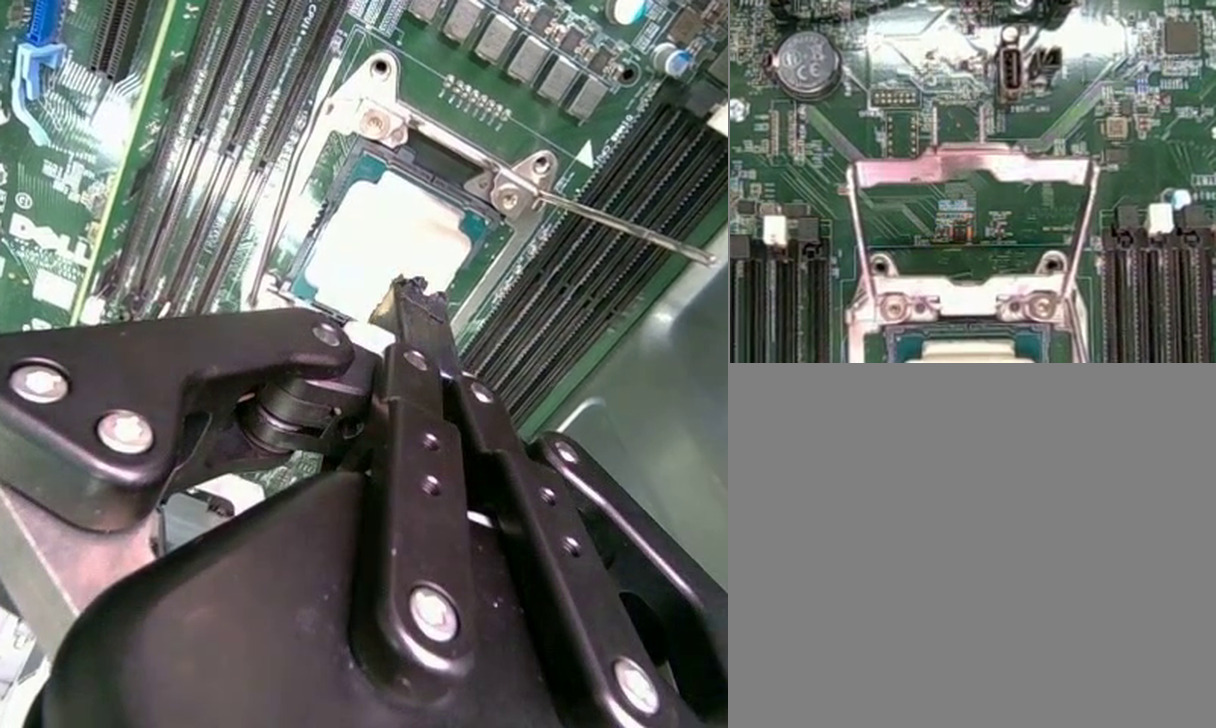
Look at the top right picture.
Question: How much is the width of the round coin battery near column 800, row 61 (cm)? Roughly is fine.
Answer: About 2 centimetres.

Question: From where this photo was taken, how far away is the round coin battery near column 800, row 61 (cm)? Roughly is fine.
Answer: About 21 centimetres.

